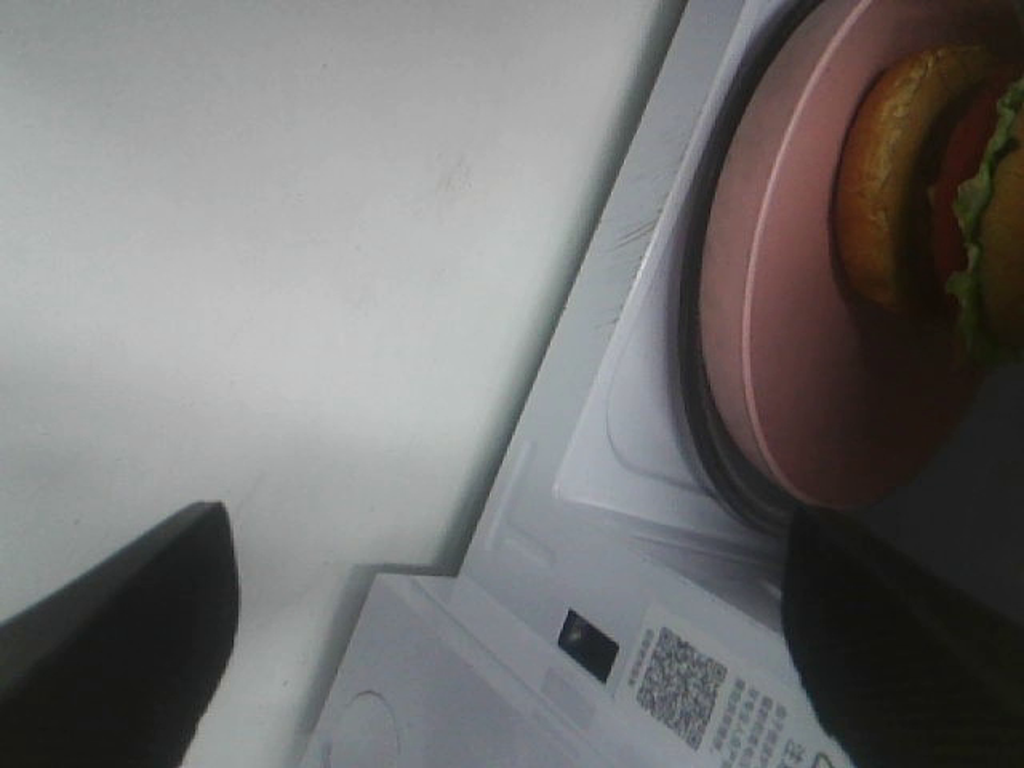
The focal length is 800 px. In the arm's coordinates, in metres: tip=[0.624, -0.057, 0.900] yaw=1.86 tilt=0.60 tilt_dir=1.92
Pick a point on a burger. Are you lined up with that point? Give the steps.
Burger: at (928, 176)
Where the gripper would land if lowered vertically: (219, 321)
Offset right in the image ≈ 0.244 m
Offset up in the image ≈ 0.035 m
Image right, in the arm's axes = (cos(yaw), sin(yaw)) = (cos(1.86), sin(1.86)) = (-0.285, 0.958)
Image up, in the arm's axes = (-sin(yaw), cos(yaw)) = (-0.958, -0.285)
Move = offset right * image right + offset up * image up = 0.244 * (-0.285, 0.958) + 0.035 * (-0.958, -0.285) = (-0.103, 0.224) m
New position = tip + move = (0.624, -0.057) + (-0.103, 0.224) = (0.521, 0.167) m
Length of the move = sqrt((-0.103)^2 + 0.224^2) = 0.247 m
Lined up (within 0.02 m)? 0.247 >= 0.02, so no
